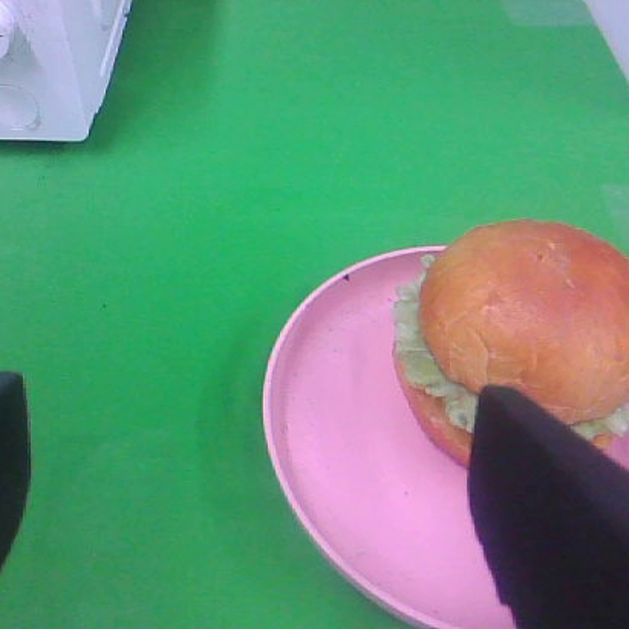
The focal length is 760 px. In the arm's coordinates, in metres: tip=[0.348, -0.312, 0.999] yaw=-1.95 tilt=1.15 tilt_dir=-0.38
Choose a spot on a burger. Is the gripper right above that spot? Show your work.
Burger: at (531, 331)
Spot straight below the gripper: below the image
Gap right in the image ≈ 0.106 m
Gap up in the image ≈ 0.112 m
Image right, in the arm's axes = (cos(yaw), sin(yaw)) = (cos(-1.95), sin(-1.95)) = (-0.370, -0.929)
Image up, in the arm's axes = (-sin(yaw), cos(yaw)) = (0.929, -0.370)
Move = gap right * image right + gap up * image up = 0.106 * (-0.370, -0.929) + 0.112 * (0.929, -0.370) = (0.065, -0.140) m
Goal = tip + move = (0.348, -0.312) + (0.065, -0.140) = (0.413, -0.452) m
Distance to move = sqrt(0.065^2 + (-0.140)^2) = 0.154 m
Lined up (within 0.02 m)? 0.154 >= 0.02, so no
